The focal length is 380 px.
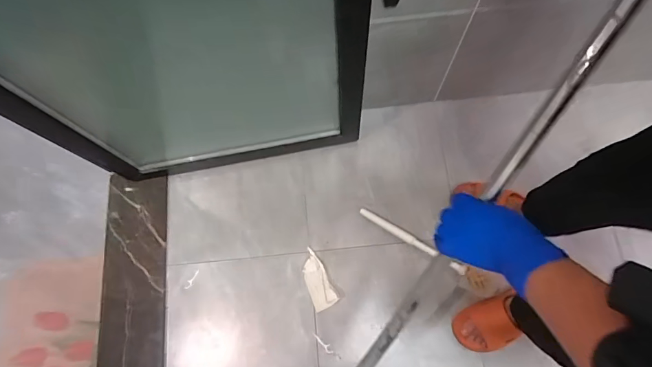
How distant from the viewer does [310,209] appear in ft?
3.452

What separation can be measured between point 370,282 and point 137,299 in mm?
610

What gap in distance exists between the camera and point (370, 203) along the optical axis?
3.465 ft

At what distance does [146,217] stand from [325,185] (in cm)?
48.9

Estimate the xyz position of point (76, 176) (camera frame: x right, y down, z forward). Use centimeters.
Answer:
(-77.2, -2.0, 118.9)

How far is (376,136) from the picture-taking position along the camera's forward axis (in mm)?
1104

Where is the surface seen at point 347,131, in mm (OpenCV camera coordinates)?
(60, -143, 1055)

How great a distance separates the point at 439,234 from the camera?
0.479 meters

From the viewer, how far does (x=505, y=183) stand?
0.437 m

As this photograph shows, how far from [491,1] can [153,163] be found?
873mm

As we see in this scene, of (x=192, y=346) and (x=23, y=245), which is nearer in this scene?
(x=192, y=346)

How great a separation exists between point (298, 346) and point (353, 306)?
0.551 ft

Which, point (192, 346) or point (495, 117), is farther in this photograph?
point (495, 117)

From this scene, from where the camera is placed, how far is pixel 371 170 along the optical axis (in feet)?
3.563

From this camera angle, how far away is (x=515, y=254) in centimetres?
40.1

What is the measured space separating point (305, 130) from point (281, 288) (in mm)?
424

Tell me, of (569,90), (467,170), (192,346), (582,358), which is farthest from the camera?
(467,170)

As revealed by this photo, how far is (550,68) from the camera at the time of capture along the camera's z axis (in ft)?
3.235

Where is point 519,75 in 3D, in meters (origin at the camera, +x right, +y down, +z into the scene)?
(0.511, -0.286, 1.013)

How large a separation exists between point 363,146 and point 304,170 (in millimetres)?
184

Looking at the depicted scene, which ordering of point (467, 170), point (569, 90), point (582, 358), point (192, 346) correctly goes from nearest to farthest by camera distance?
point (582, 358) → point (569, 90) → point (192, 346) → point (467, 170)

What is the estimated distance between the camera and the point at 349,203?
1.056 metres
